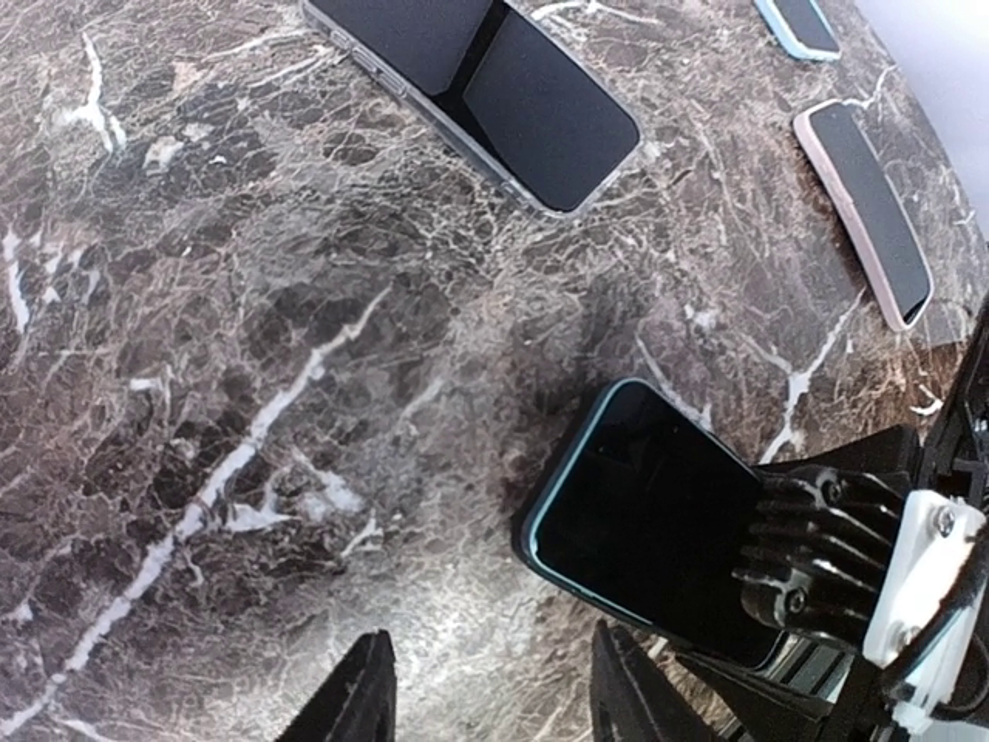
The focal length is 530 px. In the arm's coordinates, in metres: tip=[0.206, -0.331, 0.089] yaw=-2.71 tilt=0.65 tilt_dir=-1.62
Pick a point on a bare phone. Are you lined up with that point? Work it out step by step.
Bare phone: pixel (836, 146)
Spot straight below the gripper: (415, 574)
Offset right in the image ≈ 0.248 m
Offset up in the image ≈ 0.213 m
Image right, in the arm's axes = (cos(yaw), sin(yaw)) = (cos(-2.71), sin(-2.71)) = (-0.908, -0.418)
Image up, in the arm's axes = (-sin(yaw), cos(yaw)) = (0.418, -0.908)
Move = offset right × image right + offset up × image up = 0.248 × (-0.908, -0.418) + 0.213 × (0.418, -0.908) = (-0.136, -0.297) m
New position = tip + move = (0.206, -0.331) + (-0.136, -0.297) = (0.070, -0.628) m
Distance to move = √((-0.136)² + (-0.297)²) = 0.327 m
Lined up (within 0.02 m)? 0.327 ≥ 0.02, so no
